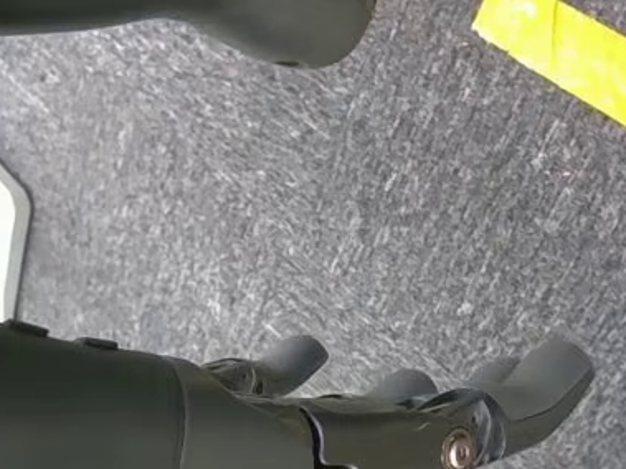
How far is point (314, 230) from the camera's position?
825 mm

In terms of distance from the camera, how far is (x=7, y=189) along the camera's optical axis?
1.266 meters

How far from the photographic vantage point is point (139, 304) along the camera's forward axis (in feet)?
3.585

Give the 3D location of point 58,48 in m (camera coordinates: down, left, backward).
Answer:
(-0.273, 0.373, -1.126)

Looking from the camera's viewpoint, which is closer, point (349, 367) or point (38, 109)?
point (349, 367)

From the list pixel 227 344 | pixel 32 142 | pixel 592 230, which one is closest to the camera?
pixel 592 230

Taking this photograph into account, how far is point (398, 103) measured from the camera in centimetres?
72.0

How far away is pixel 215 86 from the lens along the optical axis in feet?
2.957

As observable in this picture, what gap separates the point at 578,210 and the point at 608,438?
21.2cm

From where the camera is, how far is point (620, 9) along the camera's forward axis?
0.563m

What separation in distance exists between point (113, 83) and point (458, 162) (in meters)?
0.569

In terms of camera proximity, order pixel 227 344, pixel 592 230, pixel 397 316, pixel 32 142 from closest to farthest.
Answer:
1. pixel 592 230
2. pixel 397 316
3. pixel 227 344
4. pixel 32 142

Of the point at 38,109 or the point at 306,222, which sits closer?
the point at 306,222

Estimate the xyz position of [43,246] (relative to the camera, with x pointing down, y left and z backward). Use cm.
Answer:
(2.4, 45.2, -126.1)

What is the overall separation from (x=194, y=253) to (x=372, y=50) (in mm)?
397

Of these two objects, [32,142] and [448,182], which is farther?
[32,142]

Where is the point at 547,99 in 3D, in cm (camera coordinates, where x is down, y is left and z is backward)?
(-11.7, -20.5, -61.3)

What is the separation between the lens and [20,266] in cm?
131.9

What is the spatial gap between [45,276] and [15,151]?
0.215 m

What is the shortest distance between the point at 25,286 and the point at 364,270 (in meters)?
0.791

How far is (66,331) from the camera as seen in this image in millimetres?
1255

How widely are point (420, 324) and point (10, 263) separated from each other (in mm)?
845

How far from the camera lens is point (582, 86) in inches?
23.27
